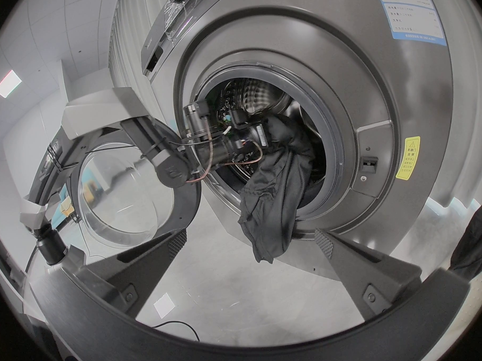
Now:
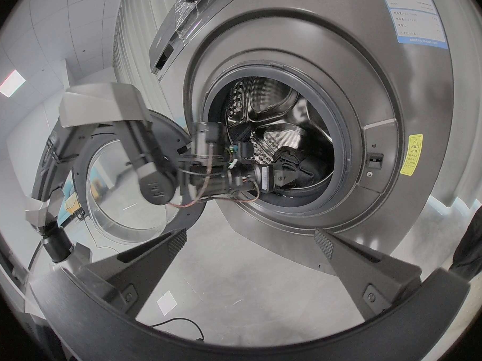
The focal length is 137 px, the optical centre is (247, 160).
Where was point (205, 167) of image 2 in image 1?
moved
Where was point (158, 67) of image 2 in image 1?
[148, 68]
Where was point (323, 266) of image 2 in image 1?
[318, 270]
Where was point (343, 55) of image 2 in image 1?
[334, 54]
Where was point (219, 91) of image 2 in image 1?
[208, 93]
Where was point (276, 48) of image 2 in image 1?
[264, 48]
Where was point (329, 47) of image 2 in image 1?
[320, 46]
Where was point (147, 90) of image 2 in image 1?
[141, 91]
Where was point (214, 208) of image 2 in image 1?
[208, 210]
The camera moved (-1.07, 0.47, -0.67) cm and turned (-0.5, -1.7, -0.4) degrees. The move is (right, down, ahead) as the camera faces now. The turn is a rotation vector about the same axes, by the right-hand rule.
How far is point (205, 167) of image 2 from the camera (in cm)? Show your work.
Same point in image 1: it moved, so can't triangulate
Estimated depth ≈ 21.4 cm
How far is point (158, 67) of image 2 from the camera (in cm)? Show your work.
Same point in image 1: (148, 68)
Lens distortion: too large to triangulate
Estimated depth ≈ 29.9 cm
